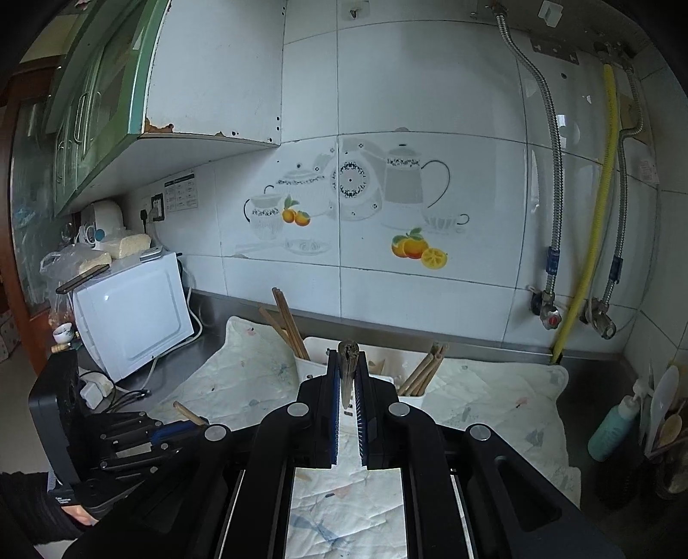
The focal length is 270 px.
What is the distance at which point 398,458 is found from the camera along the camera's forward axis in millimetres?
66

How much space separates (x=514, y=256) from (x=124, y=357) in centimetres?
85.0

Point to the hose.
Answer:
(600, 206)

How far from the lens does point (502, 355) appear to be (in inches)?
16.25

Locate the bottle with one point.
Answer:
(611, 428)

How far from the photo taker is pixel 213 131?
30.5cm

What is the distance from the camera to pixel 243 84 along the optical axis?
0.324m

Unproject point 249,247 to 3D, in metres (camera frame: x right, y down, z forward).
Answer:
(-0.216, -0.106, 0.581)

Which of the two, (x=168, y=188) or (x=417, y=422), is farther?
(x=168, y=188)

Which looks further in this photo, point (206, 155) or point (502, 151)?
point (206, 155)

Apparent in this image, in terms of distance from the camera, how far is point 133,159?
298mm

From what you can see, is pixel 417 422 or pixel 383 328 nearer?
pixel 417 422

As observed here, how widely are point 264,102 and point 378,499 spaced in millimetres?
675

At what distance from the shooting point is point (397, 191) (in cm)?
41.9

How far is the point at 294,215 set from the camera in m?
0.509

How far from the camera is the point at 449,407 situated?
43.5 centimetres

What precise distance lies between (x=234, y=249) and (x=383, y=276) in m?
0.365

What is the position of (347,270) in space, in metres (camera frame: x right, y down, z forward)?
(0.009, -0.042, 0.508)

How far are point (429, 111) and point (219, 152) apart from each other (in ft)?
1.335

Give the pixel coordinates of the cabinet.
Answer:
(95,112)
